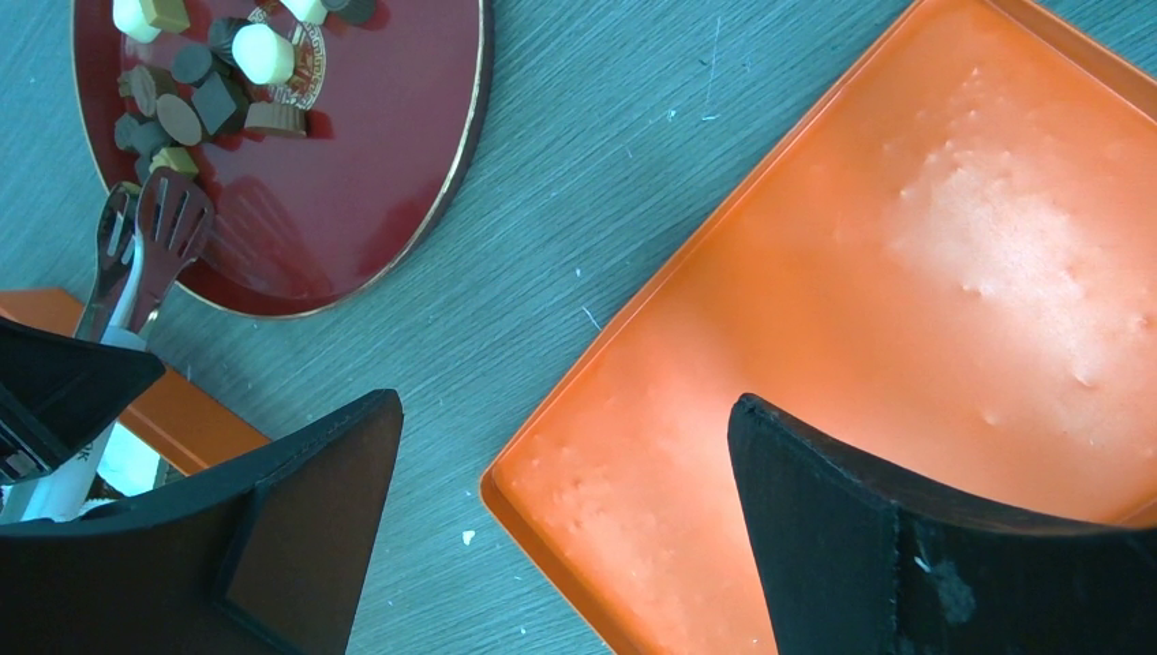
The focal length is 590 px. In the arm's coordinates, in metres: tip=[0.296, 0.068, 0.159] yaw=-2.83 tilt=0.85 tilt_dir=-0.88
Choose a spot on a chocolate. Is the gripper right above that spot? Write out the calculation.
Chocolate: pixel (218, 98)
Going straight down, the gripper lands at: (682, 342)
Offset right in the picture ≈ -0.269 m
Offset up in the picture ≈ 0.136 m
Picture right, in the arm's axes = (cos(yaw), sin(yaw)) = (cos(-2.83), sin(-2.83)) = (-0.952, -0.307)
Picture up, in the arm's axes = (-sin(yaw), cos(yaw)) = (0.307, -0.952)
Move = offset right * picture right + offset up * picture up = -0.269 * (-0.952, -0.307) + 0.136 * (0.307, -0.952) = (0.298, -0.047) m
New position = tip + move = (0.296, 0.068) + (0.298, -0.047) = (0.594, 0.021) m
Distance to move = sqrt(0.298^2 + (-0.047)^2) = 0.302 m
Lined up (within 0.02 m)? 0.302 >= 0.02, so no
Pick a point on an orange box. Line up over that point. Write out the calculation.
Orange box: pixel (909, 287)
Going straight down, the gripper lands at: (682, 342)
Offset right in the picture ≈ 0.095 m
Offset up in the picture ≈ 0.028 m
Picture right, in the arm's axes = (cos(yaw), sin(yaw)) = (cos(-2.83), sin(-2.83)) = (-0.952, -0.307)
Picture up, in the arm's axes = (-sin(yaw), cos(yaw)) = (0.307, -0.952)
Move = offset right * picture right + offset up * picture up = 0.095 * (-0.952, -0.307) + 0.028 * (0.307, -0.952) = (-0.082, -0.056) m
New position = tip + move = (0.296, 0.068) + (-0.082, -0.056) = (0.214, 0.012) m
Distance to move = sqrt((-0.082)^2 + (-0.056)^2) = 0.099 m
Lined up already (within 0.02 m)? 0.099 >= 0.02, so no
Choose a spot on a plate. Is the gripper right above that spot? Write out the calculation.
Plate: pixel (330, 198)
Going straight down, the gripper lands at: (682, 342)
Offset right in the picture ≈ -0.207 m
Offset up in the picture ≈ 0.077 m
Picture right, in the arm's axes = (cos(yaw), sin(yaw)) = (cos(-2.83), sin(-2.83)) = (-0.952, -0.307)
Picture up, in the arm's axes = (-sin(yaw), cos(yaw)) = (0.307, -0.952)
Move = offset right * picture right + offset up * picture up = -0.207 * (-0.952, -0.307) + 0.077 * (0.307, -0.952) = (0.221, -0.010) m
New position = tip + move = (0.296, 0.068) + (0.221, -0.010) = (0.517, 0.058) m
Distance to move = sqrt(0.221^2 + (-0.010)^2) = 0.221 m
Lined up (within 0.02 m)? 0.221 >= 0.02, so no
